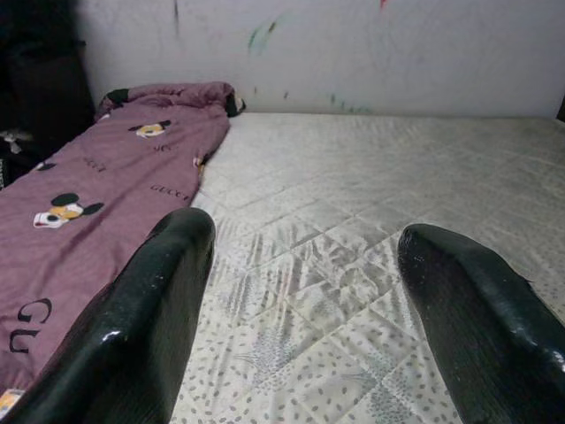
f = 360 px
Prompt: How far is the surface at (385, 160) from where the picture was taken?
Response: It's roughly 1.043 m from the lens.

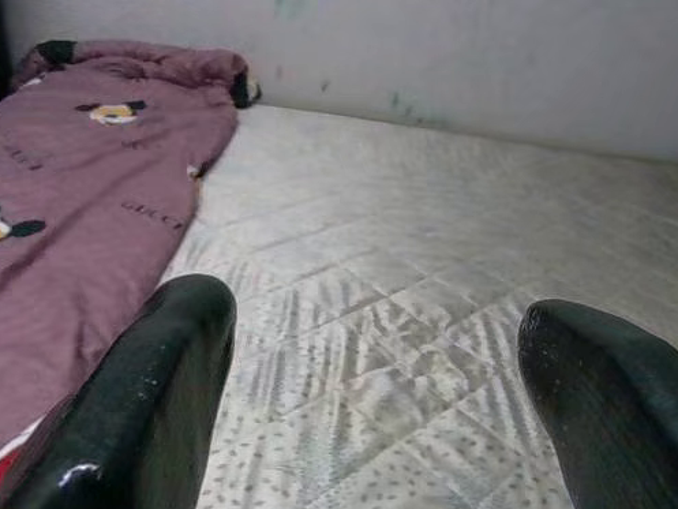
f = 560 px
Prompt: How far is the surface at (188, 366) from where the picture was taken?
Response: It's roughly 0.075 m from the lens.

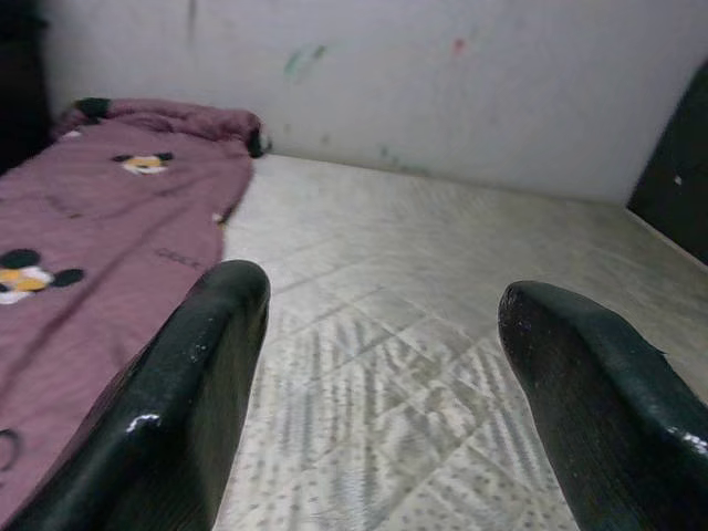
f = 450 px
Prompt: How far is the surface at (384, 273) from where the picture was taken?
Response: It's roughly 0.875 m from the lens.

